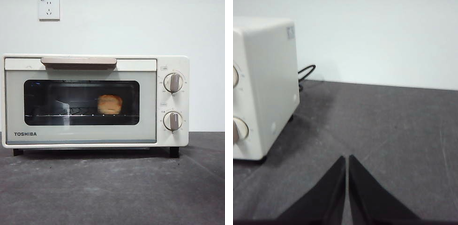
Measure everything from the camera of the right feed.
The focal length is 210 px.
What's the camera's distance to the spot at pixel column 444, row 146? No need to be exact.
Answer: I'd estimate 41 centimeters.
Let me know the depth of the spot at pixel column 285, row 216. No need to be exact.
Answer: The spot at pixel column 285, row 216 sits about 7 centimeters away.
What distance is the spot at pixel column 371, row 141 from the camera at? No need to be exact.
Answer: Somewhere near 41 centimeters.
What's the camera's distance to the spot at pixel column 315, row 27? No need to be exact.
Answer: 66 centimeters from the camera.
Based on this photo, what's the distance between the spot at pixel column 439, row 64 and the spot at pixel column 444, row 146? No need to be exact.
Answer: Roughly 36 centimeters.
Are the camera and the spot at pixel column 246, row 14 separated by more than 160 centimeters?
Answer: no
